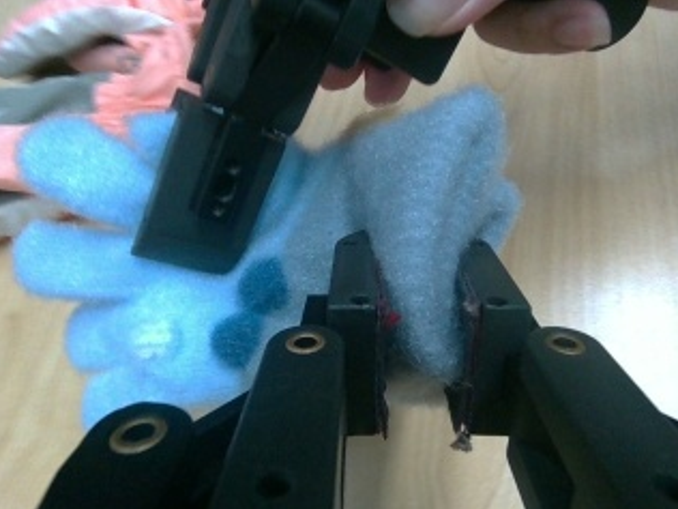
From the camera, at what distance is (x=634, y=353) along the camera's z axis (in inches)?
6.30

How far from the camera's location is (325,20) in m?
0.083

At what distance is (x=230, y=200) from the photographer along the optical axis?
0.111 metres

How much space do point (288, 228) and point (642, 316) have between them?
0.451 feet

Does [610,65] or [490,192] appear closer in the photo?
[490,192]

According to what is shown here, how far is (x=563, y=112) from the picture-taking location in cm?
21.4

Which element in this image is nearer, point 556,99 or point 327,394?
point 327,394

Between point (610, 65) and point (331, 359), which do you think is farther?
point (610, 65)

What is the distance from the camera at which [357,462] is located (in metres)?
0.166

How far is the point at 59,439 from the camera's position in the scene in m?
0.199

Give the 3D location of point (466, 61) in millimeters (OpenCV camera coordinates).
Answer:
(68, -102, 242)

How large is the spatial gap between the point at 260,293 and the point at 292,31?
55 mm

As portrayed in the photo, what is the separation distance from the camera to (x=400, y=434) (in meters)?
0.167

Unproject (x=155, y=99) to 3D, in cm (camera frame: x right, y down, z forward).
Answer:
(-8.3, -7.0, 21.4)

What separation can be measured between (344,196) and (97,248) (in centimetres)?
6.6

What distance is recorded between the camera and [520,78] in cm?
22.9

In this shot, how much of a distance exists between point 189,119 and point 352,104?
157 mm

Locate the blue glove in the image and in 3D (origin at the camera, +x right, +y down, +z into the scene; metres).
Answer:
(425, 200), at (0.017, -0.010, 0.088)
